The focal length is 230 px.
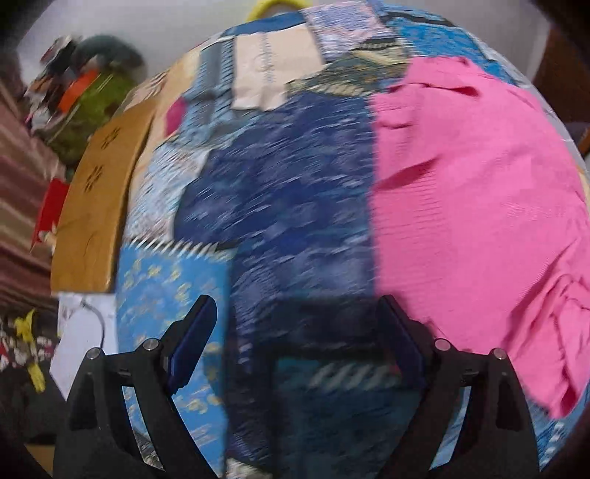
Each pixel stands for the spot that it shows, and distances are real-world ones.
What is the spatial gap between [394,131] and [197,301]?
6.76 inches

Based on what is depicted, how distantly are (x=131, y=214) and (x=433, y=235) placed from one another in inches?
11.42

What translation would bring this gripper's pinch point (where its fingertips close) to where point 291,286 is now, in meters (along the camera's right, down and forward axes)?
(-0.003, -0.005, 0.005)

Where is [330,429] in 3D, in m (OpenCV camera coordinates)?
(0.019, 0.105, 0.090)

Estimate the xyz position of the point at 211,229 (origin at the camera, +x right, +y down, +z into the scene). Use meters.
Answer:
(-0.078, -0.008, 0.200)

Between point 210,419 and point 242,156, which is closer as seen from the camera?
point 210,419

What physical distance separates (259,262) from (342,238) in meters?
0.057

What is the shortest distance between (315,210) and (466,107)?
0.176m

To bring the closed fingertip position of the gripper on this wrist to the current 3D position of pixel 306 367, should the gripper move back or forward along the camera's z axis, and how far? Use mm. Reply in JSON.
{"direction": "back", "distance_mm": 20}

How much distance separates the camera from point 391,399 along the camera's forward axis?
3.38 inches

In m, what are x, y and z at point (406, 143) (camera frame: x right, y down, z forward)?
(0.080, -0.068, 0.141)

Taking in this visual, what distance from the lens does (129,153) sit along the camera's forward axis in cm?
36.2

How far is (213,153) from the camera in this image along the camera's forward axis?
0.243 m

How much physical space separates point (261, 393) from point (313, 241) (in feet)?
0.338

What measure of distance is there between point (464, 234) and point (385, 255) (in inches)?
2.10

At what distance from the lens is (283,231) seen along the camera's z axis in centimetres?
15.3

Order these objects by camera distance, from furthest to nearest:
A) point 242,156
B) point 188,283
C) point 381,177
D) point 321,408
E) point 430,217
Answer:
point 242,156 → point 188,283 → point 381,177 → point 430,217 → point 321,408

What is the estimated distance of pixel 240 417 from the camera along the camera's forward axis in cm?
11.8

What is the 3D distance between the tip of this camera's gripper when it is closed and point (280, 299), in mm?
10

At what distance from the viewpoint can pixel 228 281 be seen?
0.160 metres

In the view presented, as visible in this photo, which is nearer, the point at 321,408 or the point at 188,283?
the point at 321,408

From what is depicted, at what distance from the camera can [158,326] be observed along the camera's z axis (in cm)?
16.9

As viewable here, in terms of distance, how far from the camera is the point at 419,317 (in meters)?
0.102

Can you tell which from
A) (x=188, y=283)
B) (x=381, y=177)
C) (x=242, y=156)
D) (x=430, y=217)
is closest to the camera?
(x=430, y=217)

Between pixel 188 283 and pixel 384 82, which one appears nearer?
pixel 188 283

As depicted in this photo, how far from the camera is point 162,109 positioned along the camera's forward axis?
357mm

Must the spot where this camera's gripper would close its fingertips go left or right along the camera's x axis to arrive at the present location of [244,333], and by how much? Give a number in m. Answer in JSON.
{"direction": "left", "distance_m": 0.032}
